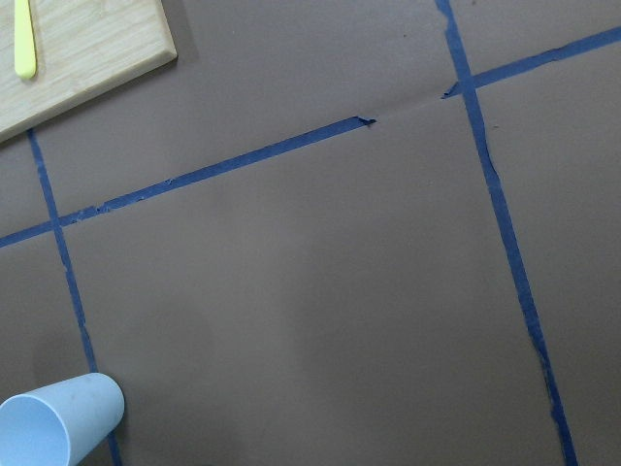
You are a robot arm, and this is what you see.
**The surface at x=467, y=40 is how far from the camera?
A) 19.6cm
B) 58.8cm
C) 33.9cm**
C) 33.9cm

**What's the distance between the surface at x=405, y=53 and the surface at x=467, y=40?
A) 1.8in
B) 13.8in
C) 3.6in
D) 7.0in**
A) 1.8in

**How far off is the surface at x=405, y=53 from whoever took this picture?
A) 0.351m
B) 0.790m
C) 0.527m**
A) 0.351m

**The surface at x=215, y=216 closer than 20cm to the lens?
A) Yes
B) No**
B) No

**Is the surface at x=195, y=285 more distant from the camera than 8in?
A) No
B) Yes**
B) Yes

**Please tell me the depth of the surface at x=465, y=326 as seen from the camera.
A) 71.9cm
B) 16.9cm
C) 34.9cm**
C) 34.9cm

